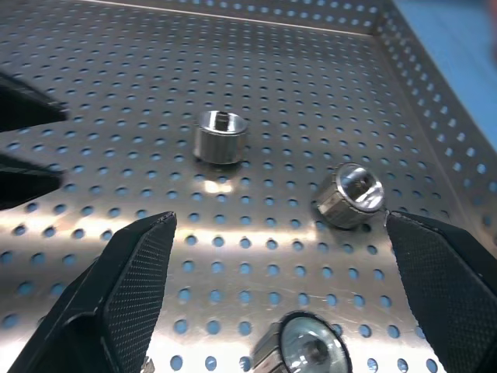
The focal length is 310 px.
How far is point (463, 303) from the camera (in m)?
0.066
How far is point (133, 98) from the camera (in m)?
0.274
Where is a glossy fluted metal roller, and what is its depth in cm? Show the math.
Location: (351, 194)
Edges: (325, 217), (374, 174)
Apparent span = √((374 − 325)² + (217 − 174)²) = 65 px
Physical span ≈ 4.9 cm
Depth = focal length × physical span / apparent span = 310 × 4.9 / 65 = 23.4 cm
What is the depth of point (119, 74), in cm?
29.0
